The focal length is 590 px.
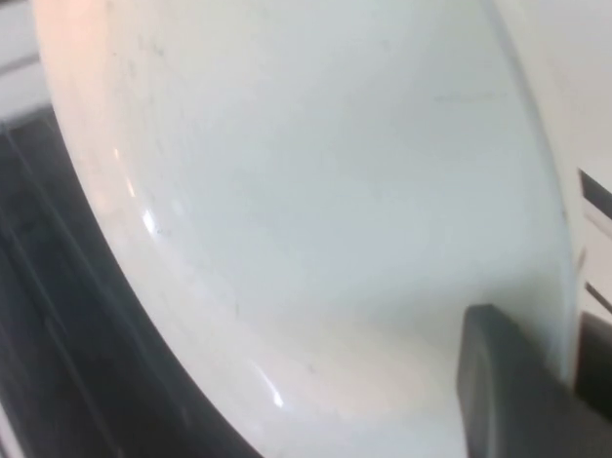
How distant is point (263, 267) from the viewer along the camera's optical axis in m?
0.188

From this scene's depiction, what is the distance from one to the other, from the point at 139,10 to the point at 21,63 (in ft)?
1.013

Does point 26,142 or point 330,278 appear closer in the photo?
point 330,278

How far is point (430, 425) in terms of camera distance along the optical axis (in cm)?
15.3

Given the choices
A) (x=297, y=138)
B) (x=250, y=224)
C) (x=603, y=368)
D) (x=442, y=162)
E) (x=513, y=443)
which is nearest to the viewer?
(x=513, y=443)

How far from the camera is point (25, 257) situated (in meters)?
0.380

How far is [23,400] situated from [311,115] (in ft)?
0.918

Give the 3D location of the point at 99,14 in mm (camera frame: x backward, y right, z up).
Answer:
(-178, -62, 64)

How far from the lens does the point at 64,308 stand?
1.180ft

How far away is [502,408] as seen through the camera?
0.076 m

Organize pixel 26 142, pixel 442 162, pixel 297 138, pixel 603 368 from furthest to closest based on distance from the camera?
pixel 26 142, pixel 297 138, pixel 442 162, pixel 603 368

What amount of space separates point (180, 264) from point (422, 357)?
10.3 centimetres

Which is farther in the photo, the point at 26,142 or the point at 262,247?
the point at 26,142

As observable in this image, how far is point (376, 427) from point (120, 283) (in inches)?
9.65

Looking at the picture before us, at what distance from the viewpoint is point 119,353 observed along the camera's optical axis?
1.132 feet

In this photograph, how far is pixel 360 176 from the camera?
140 mm

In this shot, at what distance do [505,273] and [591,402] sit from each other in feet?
0.092

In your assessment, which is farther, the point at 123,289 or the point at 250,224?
the point at 123,289

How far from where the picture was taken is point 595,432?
0.227 ft

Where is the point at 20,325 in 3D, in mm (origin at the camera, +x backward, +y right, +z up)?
(-356, -173, -59)

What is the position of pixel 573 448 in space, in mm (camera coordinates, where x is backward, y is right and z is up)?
(-65, 29, -24)

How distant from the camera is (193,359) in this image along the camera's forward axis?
0.218 meters
